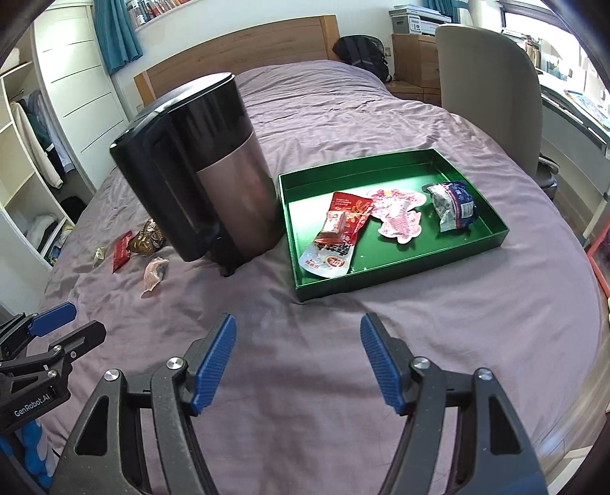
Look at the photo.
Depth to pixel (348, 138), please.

approximately 0.480 metres

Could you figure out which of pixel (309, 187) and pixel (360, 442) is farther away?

pixel (309, 187)

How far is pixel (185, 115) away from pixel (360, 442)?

approximately 0.331 metres

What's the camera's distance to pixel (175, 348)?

approximately 0.251 metres

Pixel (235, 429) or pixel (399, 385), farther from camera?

pixel (235, 429)

